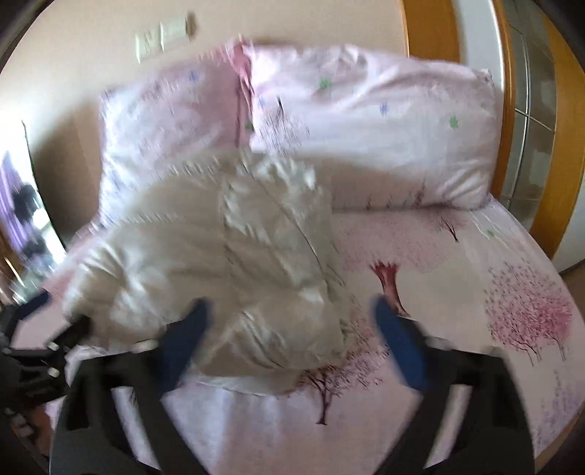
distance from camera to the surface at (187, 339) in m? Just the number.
0.080
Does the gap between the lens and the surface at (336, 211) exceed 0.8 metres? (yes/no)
No.
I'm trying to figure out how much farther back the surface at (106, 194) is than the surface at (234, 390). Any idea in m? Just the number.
0.261
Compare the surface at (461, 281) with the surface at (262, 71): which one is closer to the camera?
surface at (461, 281)
